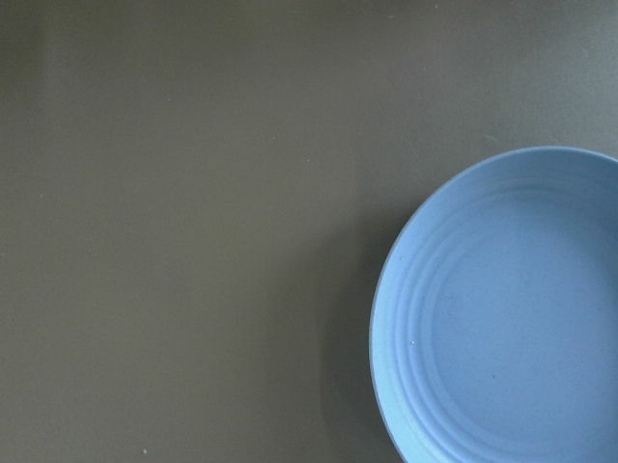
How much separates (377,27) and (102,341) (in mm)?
253

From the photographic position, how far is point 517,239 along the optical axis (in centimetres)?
28.6

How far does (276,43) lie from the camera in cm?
27.7

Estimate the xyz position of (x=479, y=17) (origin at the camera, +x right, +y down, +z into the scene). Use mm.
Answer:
(111, -141, 292)

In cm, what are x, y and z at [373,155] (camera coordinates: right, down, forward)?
(4.0, -4.9, 28.1)

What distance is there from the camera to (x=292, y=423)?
26.7 cm

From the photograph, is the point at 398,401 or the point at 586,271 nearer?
the point at 398,401

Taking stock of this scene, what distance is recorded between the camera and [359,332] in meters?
0.275

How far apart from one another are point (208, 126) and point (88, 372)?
6.22 inches

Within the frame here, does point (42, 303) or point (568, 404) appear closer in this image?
point (42, 303)

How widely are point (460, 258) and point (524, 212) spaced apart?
0.052 meters

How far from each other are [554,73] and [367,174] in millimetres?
145

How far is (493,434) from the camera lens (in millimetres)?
277

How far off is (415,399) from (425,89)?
0.192 meters

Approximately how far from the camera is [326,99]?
0.914 ft

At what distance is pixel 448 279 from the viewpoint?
27.9cm

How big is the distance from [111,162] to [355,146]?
0.479 ft

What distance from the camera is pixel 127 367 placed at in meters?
0.257

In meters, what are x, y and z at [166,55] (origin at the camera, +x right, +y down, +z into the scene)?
(-0.086, -0.107, 0.269)

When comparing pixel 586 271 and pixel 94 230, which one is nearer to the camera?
pixel 94 230

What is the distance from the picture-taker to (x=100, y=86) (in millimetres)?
264
